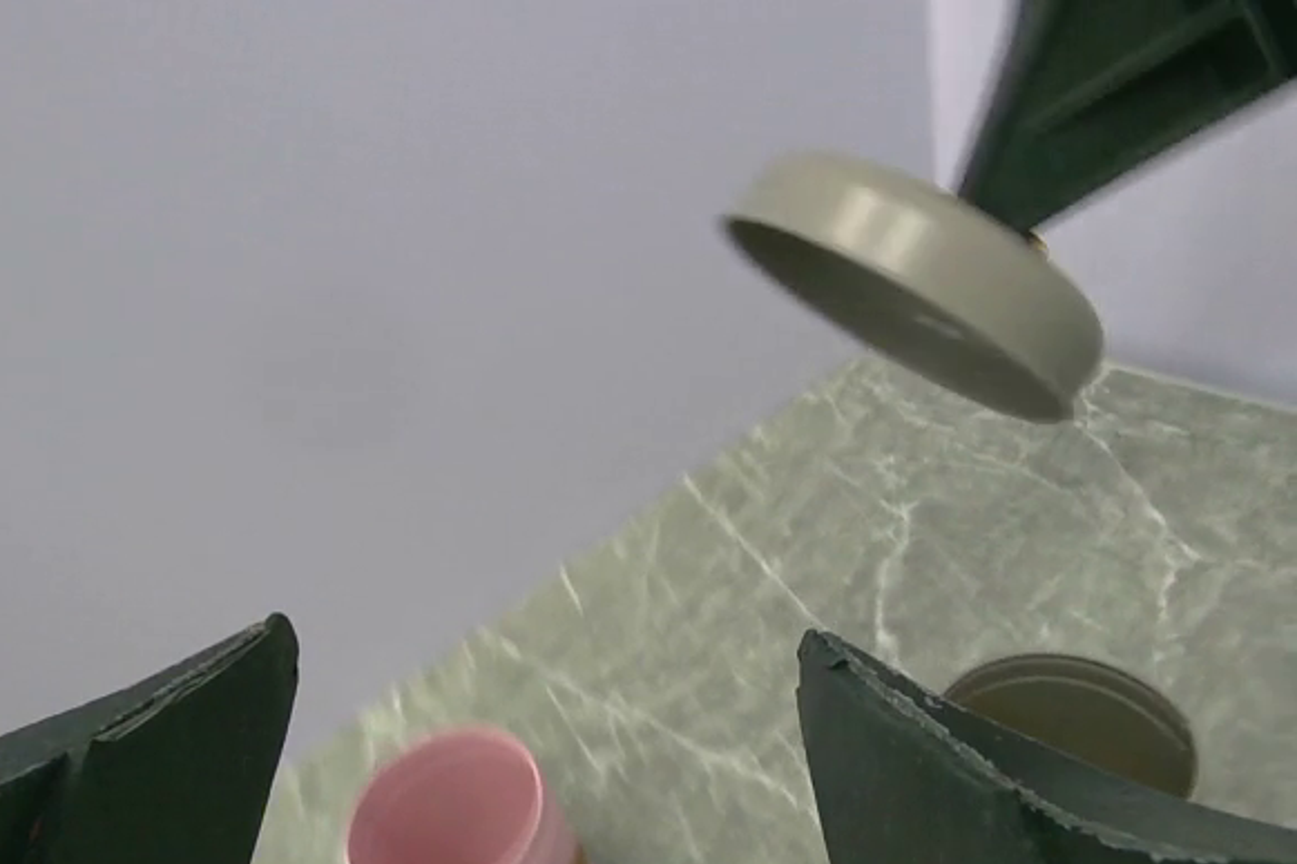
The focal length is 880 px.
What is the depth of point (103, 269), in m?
0.51
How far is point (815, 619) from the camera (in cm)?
65.7
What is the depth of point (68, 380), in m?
0.52
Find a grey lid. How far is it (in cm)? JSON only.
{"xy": [882, 251], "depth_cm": 20.5}
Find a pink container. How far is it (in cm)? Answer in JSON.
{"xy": [465, 858], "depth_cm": 51.4}
